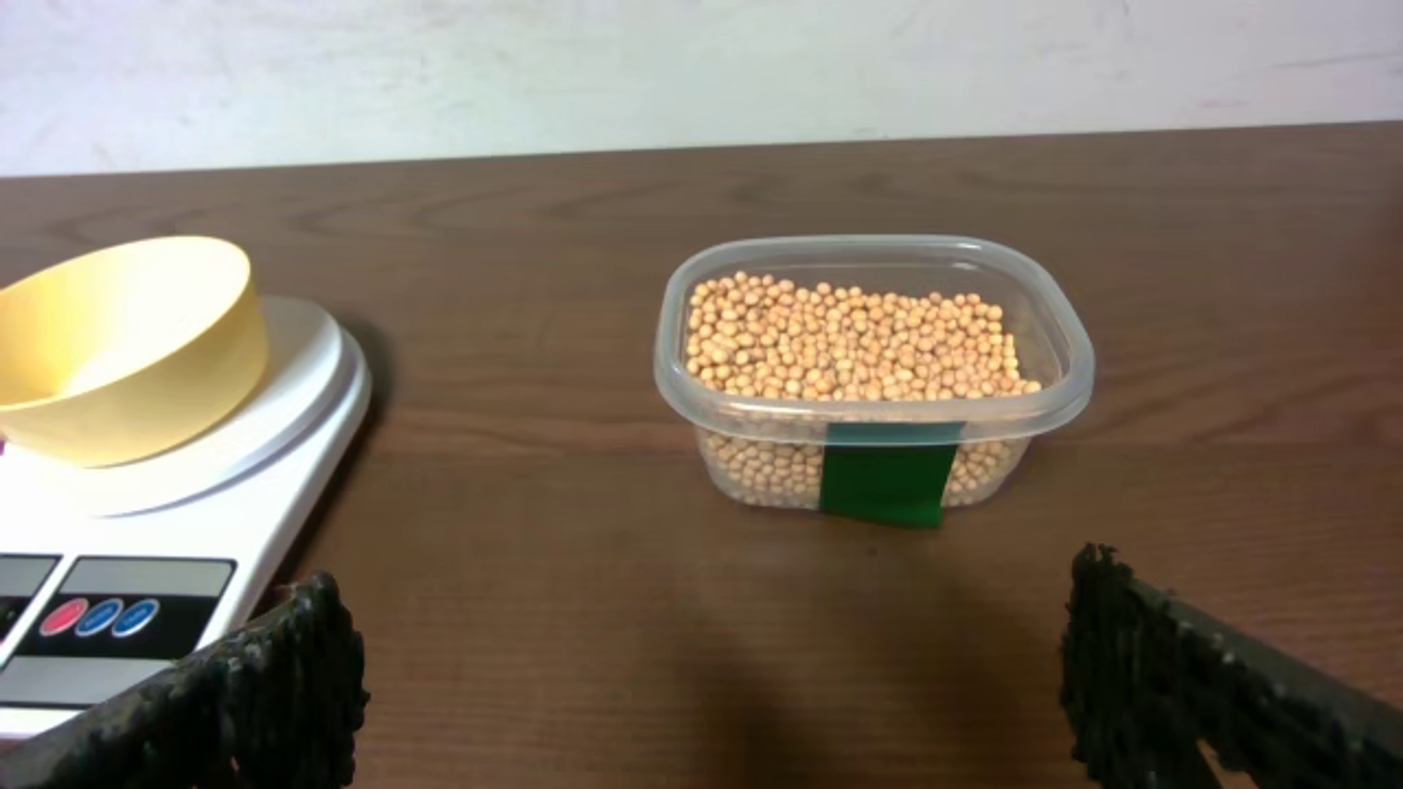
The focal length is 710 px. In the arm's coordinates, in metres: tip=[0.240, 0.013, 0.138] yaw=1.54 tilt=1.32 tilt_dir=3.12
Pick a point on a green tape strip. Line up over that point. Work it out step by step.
Green tape strip: pixel (891, 481)
Spot straight below the gripper: below the image
Error right in the image ~ 0.067 m
Error up in the image ~ 0.136 m
Image right, in the arm's axes = (cos(yaw), sin(yaw)) = (cos(1.54), sin(1.54)) = (0.031, 1.000)
Image up, in the arm's axes = (-sin(yaw), cos(yaw)) = (-1.000, 0.031)
Move = error right * image right + error up * image up = 0.067 * (0.031, 1.000) + 0.136 * (-1.000, 0.031) = (-0.134, 0.071) m
New position = tip + move = (0.240, 0.013) + (-0.134, 0.071) = (0.106, 0.084) m
Length of the move = sqrt((-0.134)**2 + 0.071**2) = 0.152 m
Lined up already (within 0.02 m)? 0.152 >= 0.02, so no
